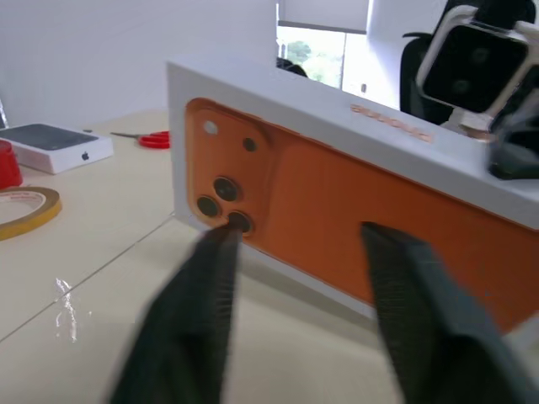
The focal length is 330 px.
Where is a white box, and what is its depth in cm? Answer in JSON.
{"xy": [436, 164], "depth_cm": 11.4}
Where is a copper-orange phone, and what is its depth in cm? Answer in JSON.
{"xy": [290, 183], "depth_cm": 14.9}
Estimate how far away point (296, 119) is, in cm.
13.4
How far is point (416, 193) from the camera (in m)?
0.12
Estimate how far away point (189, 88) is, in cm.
15.3
